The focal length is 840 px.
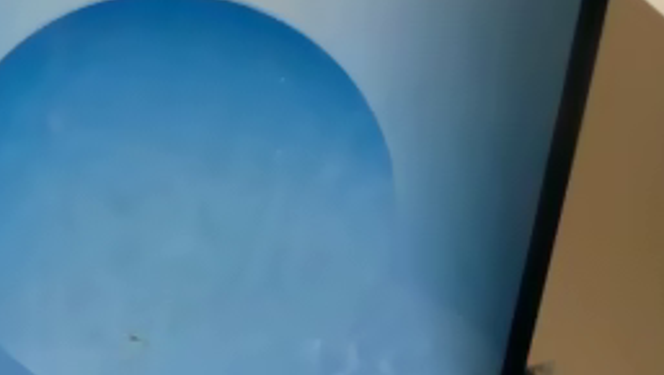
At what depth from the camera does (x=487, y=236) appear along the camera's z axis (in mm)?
82

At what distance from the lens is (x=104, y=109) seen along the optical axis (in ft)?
0.235

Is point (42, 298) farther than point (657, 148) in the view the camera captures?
No

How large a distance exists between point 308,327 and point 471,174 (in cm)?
2.1

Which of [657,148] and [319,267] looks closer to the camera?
[319,267]

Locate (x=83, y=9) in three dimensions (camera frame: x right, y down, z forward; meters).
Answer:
(-0.021, -0.015, 0.068)

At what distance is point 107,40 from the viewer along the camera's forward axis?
0.227ft

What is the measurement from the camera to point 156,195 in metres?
0.075

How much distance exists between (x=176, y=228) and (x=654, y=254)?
0.879 metres

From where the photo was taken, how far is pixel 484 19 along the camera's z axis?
0.244 feet

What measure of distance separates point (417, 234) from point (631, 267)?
34.06 inches

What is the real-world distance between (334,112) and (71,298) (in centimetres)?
3.0

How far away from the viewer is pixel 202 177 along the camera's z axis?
0.248ft

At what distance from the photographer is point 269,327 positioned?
0.268ft

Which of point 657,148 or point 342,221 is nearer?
point 342,221

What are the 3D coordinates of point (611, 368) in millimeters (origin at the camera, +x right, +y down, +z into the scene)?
(264, 174, 901)

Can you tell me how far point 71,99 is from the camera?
71mm

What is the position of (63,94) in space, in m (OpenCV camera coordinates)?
(-0.023, -0.008, 0.070)

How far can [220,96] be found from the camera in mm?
73

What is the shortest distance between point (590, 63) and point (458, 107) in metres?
0.012

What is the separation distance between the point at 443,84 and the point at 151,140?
0.085 feet
